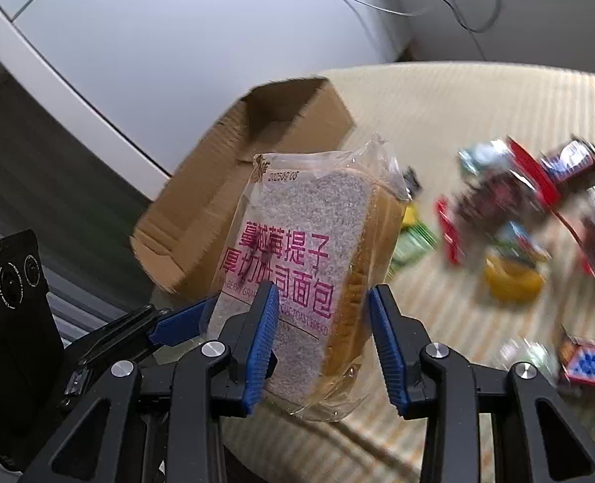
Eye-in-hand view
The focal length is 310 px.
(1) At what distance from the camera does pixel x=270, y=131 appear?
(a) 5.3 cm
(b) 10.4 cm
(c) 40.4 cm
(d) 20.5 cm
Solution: c
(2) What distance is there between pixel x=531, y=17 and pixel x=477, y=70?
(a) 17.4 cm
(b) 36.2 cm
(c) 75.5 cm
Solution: b
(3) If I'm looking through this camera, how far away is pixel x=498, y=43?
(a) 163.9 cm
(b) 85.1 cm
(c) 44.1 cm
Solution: c
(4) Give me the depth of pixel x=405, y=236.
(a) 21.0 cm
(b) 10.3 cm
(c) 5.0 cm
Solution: a
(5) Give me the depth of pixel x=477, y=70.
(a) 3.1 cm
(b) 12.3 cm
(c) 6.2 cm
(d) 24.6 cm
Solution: d
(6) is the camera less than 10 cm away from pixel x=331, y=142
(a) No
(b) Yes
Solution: a
